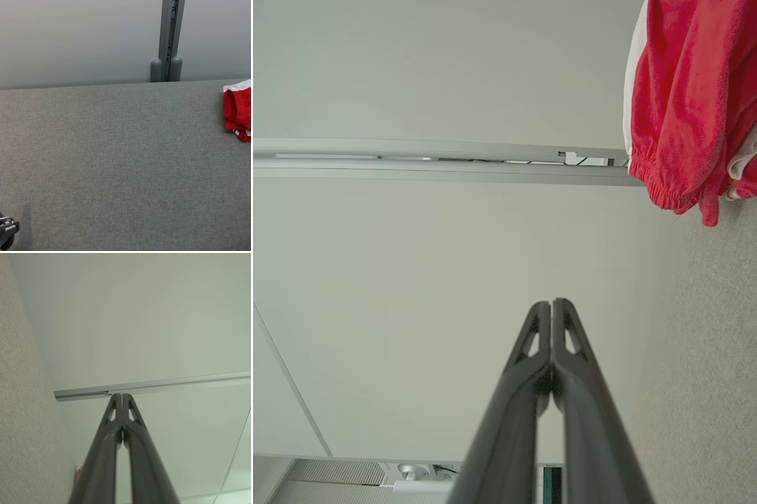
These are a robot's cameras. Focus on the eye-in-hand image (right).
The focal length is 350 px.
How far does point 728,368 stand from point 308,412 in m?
1.08

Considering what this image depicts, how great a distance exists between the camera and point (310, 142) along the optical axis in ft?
2.02

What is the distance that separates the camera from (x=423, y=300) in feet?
2.52

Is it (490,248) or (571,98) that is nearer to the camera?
(571,98)

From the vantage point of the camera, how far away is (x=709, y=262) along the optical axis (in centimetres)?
27.9

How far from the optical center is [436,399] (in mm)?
913

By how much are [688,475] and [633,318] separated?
0.45 metres

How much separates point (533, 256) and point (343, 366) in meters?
0.56

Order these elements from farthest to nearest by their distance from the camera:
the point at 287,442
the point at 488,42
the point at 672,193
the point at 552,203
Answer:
the point at 287,442 → the point at 552,203 → the point at 488,42 → the point at 672,193

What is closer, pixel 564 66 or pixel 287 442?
pixel 564 66

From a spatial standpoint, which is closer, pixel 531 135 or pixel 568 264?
pixel 531 135

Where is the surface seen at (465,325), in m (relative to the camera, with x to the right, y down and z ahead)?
(-0.087, 0.165, 0.788)

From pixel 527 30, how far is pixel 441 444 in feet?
3.40

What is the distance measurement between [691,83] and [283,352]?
100.4cm

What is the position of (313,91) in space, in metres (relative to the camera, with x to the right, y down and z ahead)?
(-0.311, -0.263, 0.591)

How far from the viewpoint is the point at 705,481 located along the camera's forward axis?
0.886 feet

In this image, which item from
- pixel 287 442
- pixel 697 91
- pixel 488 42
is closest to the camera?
pixel 697 91

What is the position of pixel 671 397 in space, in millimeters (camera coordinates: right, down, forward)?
(180, 159, 353)

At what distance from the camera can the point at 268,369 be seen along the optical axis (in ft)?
3.00

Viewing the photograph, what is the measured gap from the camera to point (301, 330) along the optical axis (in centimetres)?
84.4

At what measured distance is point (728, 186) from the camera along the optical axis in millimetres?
211

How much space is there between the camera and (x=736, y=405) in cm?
22.1

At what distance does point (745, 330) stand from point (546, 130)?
46.2 centimetres
